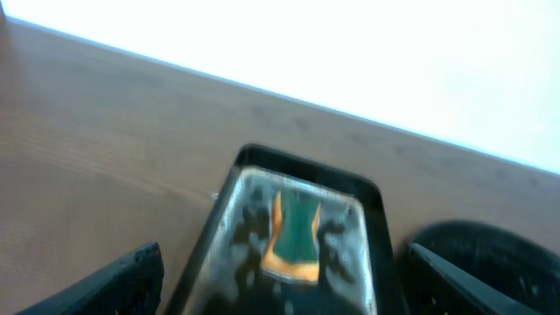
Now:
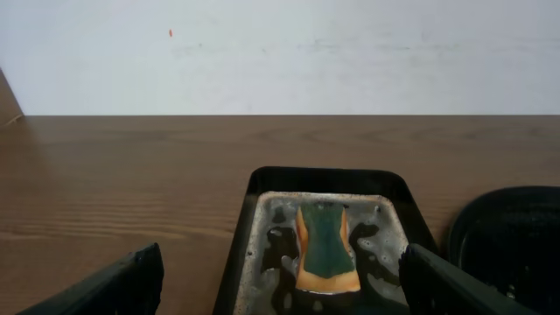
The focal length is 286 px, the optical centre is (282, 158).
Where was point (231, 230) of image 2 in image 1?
[209, 197]
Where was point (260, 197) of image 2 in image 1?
[243, 171]
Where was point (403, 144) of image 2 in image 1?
[386, 156]
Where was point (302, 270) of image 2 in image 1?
[270, 252]
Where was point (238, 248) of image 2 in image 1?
[214, 217]
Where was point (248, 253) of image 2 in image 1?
[221, 223]
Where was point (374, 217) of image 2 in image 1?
[344, 217]
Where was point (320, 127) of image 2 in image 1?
[314, 117]
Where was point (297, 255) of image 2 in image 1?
[267, 236]
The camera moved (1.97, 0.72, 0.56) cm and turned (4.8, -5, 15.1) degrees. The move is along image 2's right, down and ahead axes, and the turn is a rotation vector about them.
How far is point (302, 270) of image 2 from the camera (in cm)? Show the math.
Same point in image 1: (270, 252)
Lens distortion: small
Without the rotation = (270, 252) rotated by (-4.8, 5, -15.1) degrees = (324, 276)
Parallax in x = 324 - 302 = 22 px
Pixels from centre = 324 - 282 = 42 px
Depth = (focal length · move right - pixels from centre · move ahead) / parallax = (286 · 1.97 - 42 · 0.56) / 22 = (563.42 - 23.52) / 22 = 539.9 / 22 = 24.5 cm
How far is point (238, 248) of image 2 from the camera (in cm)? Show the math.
Same point in image 1: (214, 217)
Lens distortion: small
Without the rotation = (214, 217) rotated by (-4.8, 5, -15.1) degrees = (259, 254)
Parallax in x = 259 - 238 = 21 px
Pixels from centre = 259 - 282 = -23 px
Depth = (focal length · move right - pixels from centre · move ahead) / parallax = (286 · 1.97 - (-23) · 0.56) / 21 = (563.42 - (-12.88)) / 21 = 576.3 / 21 = 27.4 cm
